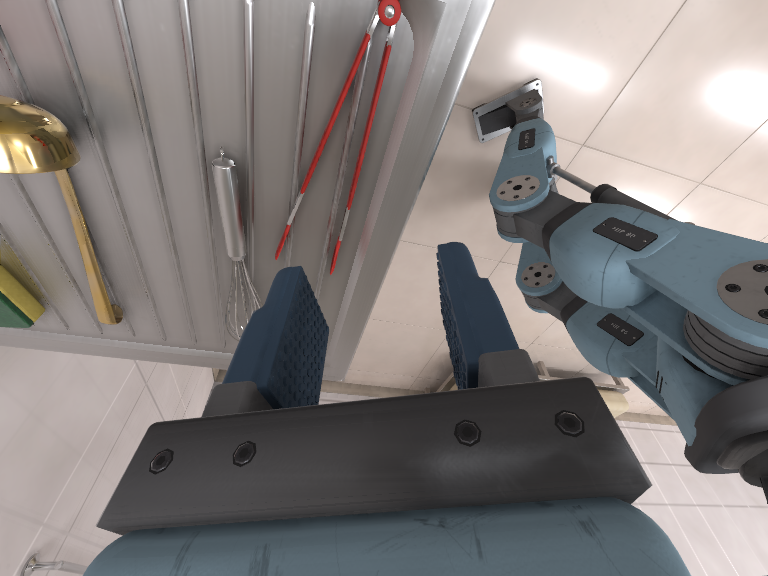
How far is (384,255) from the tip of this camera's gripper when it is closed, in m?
0.275

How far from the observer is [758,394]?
37.7 centimetres

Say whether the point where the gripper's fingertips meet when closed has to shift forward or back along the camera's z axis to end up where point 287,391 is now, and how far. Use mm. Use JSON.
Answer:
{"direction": "back", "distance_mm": 37}

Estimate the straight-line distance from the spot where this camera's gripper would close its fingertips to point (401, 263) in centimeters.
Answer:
149.1

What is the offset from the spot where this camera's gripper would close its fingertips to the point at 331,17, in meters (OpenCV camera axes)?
(-0.037, -0.206, 0.112)

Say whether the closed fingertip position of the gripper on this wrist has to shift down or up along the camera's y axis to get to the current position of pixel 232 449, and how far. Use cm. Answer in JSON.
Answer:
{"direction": "down", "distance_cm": 3.1}

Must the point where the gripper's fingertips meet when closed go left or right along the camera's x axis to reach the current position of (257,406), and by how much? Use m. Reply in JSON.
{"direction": "left", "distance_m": 0.030}

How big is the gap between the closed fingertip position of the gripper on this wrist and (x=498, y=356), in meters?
0.065

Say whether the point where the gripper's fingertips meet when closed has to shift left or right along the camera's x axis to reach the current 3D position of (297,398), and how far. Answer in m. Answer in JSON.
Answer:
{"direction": "left", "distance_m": 0.024}

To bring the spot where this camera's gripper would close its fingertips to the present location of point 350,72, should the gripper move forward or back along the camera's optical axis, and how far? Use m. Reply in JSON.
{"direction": "forward", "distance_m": 0.116}

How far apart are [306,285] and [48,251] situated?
464mm

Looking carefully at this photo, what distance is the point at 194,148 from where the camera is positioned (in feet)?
1.011

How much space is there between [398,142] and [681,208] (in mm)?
1755

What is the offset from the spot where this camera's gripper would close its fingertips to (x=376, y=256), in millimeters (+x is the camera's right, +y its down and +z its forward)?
(-7, -41, 274)

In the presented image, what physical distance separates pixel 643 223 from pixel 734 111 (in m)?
1.159

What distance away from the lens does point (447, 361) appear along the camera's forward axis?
90.68 inches

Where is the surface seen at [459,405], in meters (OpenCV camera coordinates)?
(0.015, 0.023, 0.062)

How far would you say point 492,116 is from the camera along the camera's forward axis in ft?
3.605

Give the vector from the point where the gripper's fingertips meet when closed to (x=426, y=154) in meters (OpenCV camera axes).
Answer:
(0.044, -0.132, 0.181)

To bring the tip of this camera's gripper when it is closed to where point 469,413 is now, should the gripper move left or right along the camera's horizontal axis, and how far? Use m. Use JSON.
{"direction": "right", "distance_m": 0.019}
